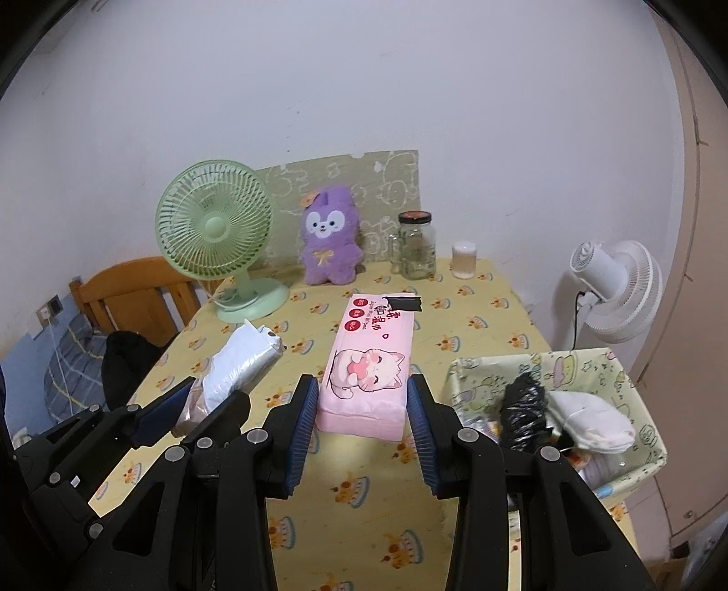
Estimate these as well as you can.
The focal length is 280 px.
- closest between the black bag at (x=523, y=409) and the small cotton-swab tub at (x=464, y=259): the black bag
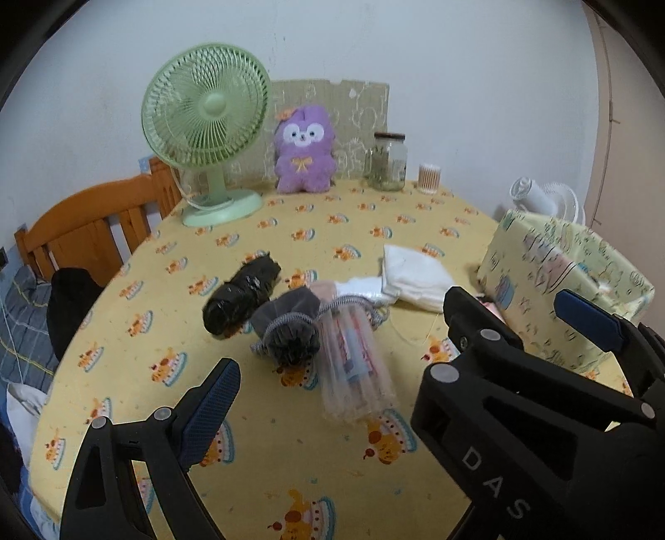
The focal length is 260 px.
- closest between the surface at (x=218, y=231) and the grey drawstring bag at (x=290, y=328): the grey drawstring bag at (x=290, y=328)
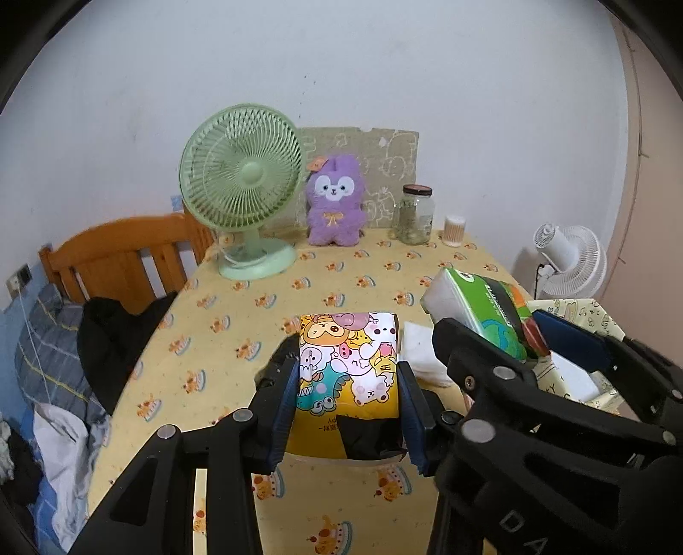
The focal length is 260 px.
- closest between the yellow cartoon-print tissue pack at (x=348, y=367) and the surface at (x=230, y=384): the yellow cartoon-print tissue pack at (x=348, y=367)
